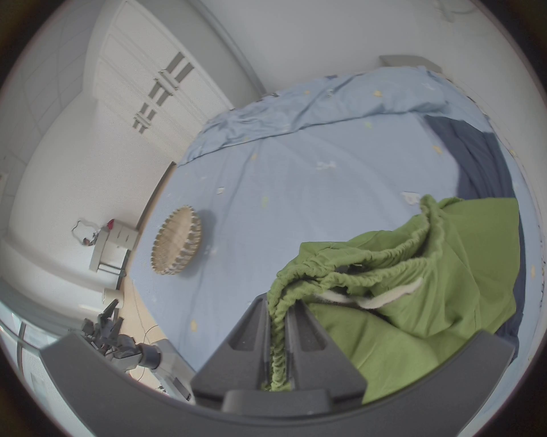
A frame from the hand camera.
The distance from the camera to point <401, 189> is 260 mm.
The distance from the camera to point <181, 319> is 381 mm.
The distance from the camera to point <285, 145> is 508 mm.
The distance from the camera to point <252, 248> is 378 mm.
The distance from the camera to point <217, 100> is 975 mm.
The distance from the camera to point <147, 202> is 2525 mm.
